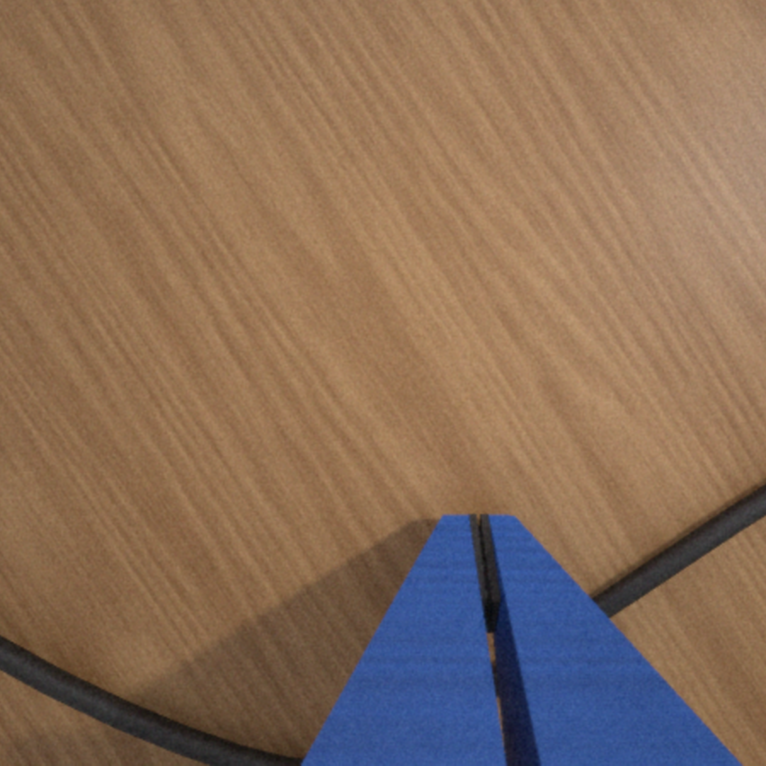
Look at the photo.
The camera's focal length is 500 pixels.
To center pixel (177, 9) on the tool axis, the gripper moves eight centimetres left and eleven centimetres up.
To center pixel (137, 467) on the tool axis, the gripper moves nine centimetres left and one centimetre up.
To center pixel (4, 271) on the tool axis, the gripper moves twelve centimetres left and five centimetres up.
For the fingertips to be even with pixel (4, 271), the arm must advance four centimetres.
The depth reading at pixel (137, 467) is thirteen centimetres.
